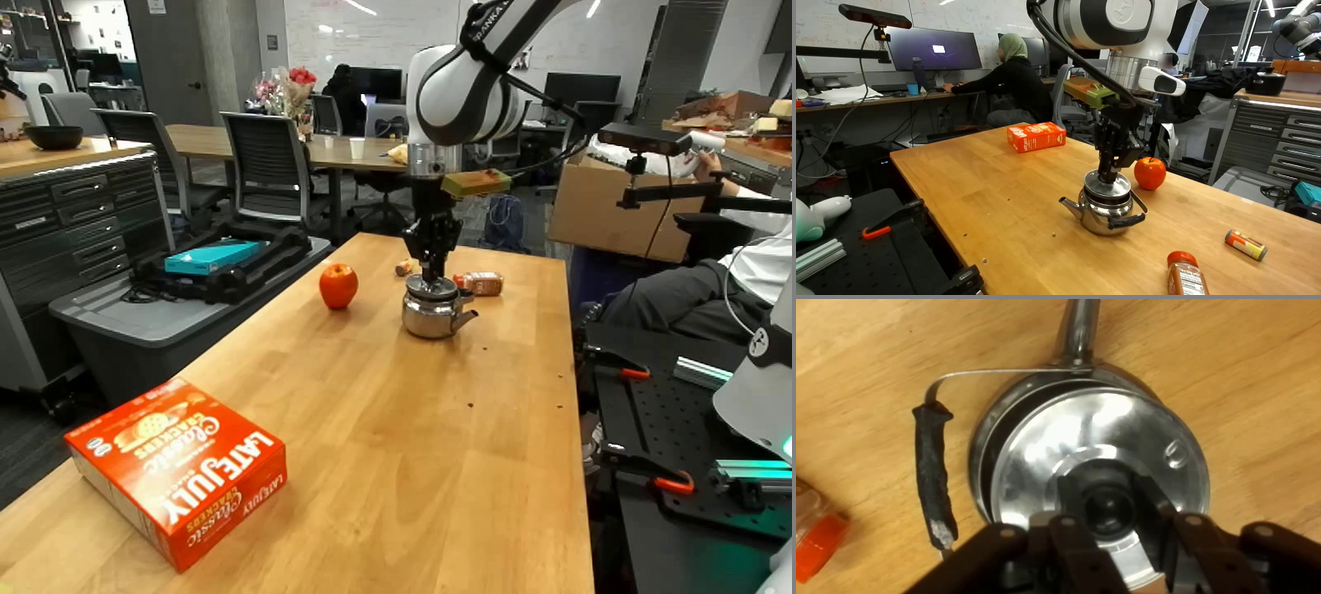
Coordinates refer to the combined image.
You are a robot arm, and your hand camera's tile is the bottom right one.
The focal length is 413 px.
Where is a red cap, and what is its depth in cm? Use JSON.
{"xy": [816, 548], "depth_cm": 23.3}
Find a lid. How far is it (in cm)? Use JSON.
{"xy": [1063, 428], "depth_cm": 16.8}
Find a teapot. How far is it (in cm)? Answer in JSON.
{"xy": [980, 462], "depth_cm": 19.0}
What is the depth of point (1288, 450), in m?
0.266
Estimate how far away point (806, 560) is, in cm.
23.2
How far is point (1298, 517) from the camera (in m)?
0.278
